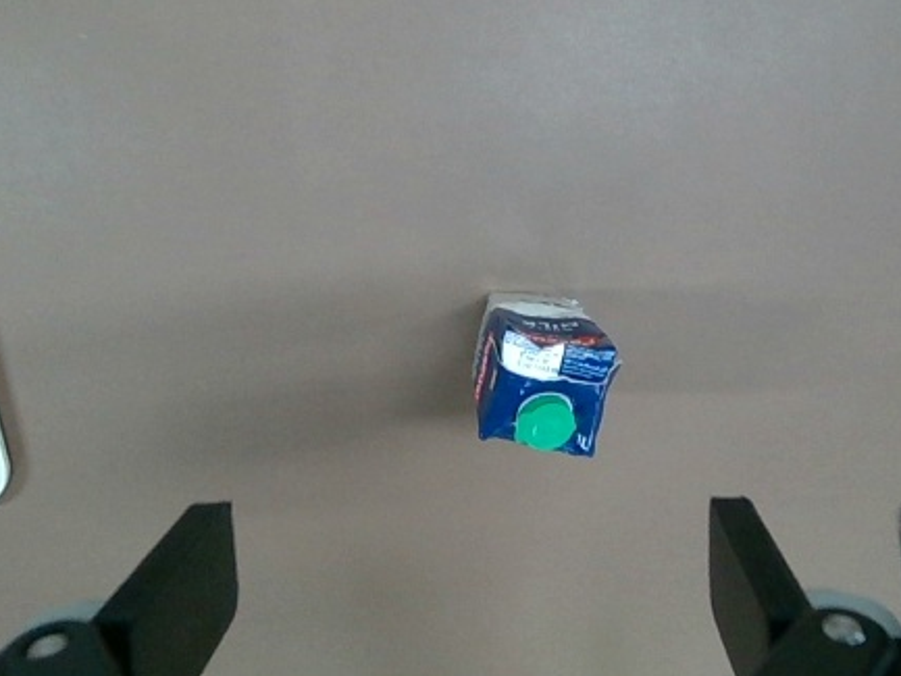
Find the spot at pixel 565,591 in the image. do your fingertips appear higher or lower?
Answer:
Higher
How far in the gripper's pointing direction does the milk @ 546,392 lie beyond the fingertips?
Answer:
Around 27.7 cm
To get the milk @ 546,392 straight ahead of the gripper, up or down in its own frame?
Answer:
Down
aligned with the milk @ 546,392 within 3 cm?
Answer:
No
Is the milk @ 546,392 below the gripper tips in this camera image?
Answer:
No
